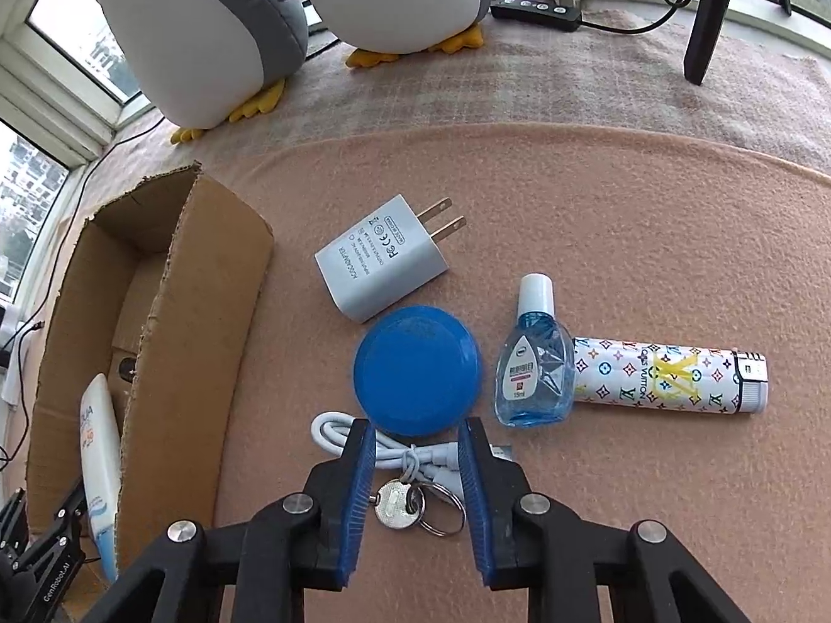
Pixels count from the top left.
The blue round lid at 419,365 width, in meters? It's about 0.049 m across.
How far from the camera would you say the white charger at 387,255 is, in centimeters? Roughly 14.9 cm.
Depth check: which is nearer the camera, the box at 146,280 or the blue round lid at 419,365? It looks like the blue round lid is nearer.
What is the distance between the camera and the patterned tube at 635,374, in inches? 4.6 in or so.
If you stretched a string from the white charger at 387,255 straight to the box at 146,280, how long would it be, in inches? Around 8.2 in, point to point.
